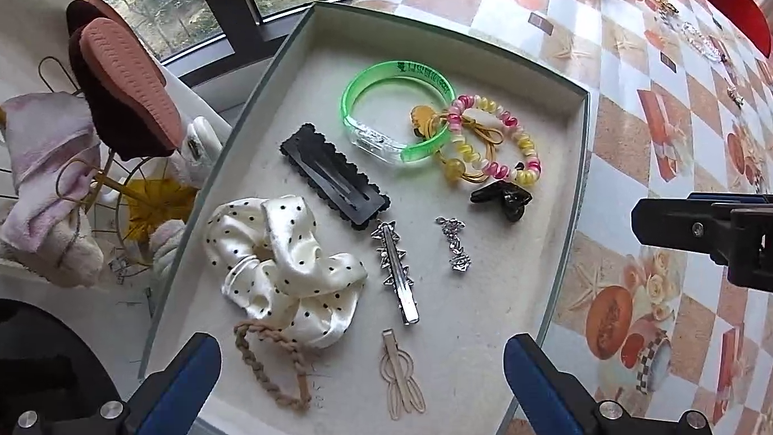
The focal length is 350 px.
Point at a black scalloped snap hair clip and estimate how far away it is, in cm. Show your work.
Position in the image: (334, 179)
Edge pixels: (317, 193), (347, 162)
Apparent size = √((347 - 317)² + (193 - 162)²) = 43 px
Actual size ≈ 2.8 cm
Depth = focal length × actual size / apparent size = 350 × 2.8 / 43 = 22.8 cm
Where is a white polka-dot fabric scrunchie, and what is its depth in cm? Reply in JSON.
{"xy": [256, 257], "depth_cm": 19.7}
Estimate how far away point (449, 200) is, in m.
0.211
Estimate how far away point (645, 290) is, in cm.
19.5
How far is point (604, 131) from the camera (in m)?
0.222
